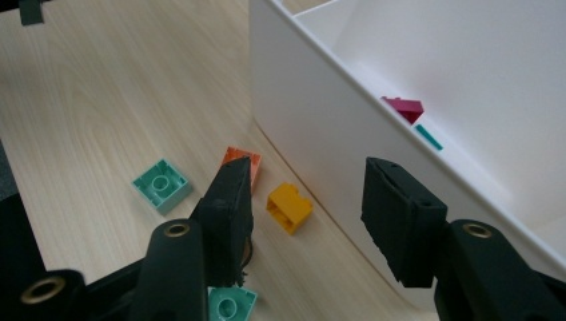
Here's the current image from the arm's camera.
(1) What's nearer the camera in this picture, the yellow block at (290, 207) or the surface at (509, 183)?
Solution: yellow block at (290, 207)
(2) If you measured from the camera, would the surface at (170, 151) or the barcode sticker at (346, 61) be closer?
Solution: not visible
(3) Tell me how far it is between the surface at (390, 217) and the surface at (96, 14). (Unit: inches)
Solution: 16.3
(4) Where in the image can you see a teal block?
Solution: (162, 185)
